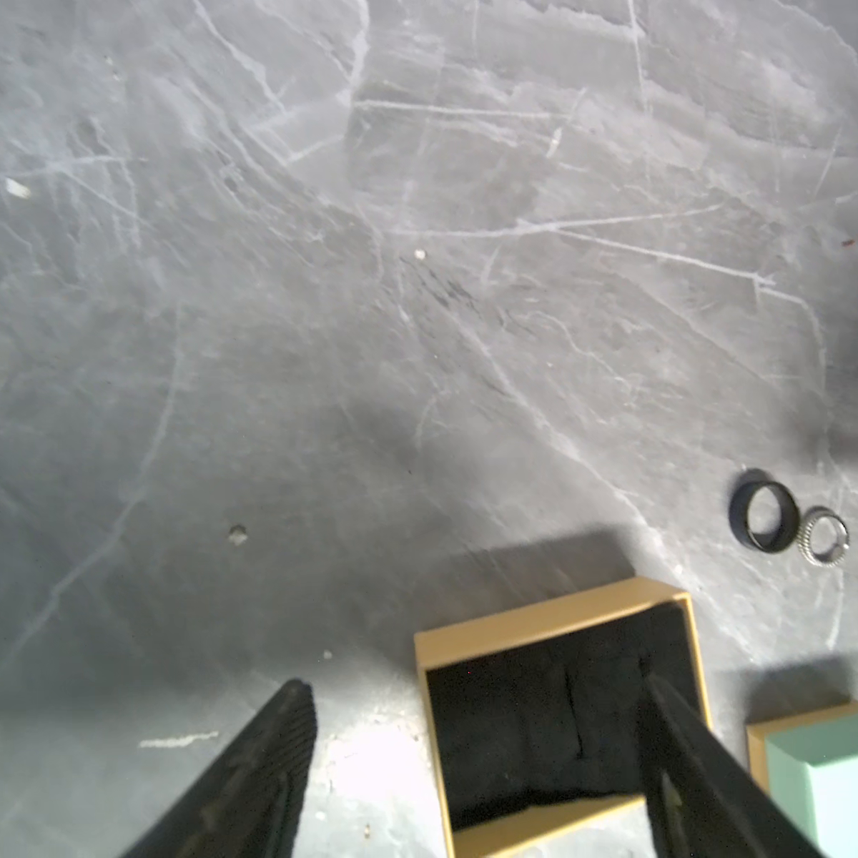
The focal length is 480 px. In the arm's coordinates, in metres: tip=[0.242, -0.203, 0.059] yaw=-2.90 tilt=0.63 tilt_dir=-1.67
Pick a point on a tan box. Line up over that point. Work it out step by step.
Tan box: at (533, 623)
Going straight down, the gripper lands at: (454, 648)
Offset right in the picture ≈ 0.023 m
Offset up in the picture ≈ 0.004 m
Picture right, in the arm's axes = (cos(yaw), sin(yaw)) = (cos(-2.90), sin(-2.90)) = (-0.971, -0.239)
Picture up, in the arm's axes = (-sin(yaw), cos(yaw)) = (0.239, -0.971)
Move = offset right × picture right + offset up × picture up = 0.023 × (-0.971, -0.239) + 0.004 × (0.239, -0.971) = (-0.021, -0.009) m
Target = tip + move = (0.242, -0.203) + (-0.021, -0.009) = (0.221, -0.212) m
Length of the move = √((-0.021)² + (-0.009)²) = 0.023 m
Lined up already (within 0.02 m)? 0.023 ≥ 0.02, so no
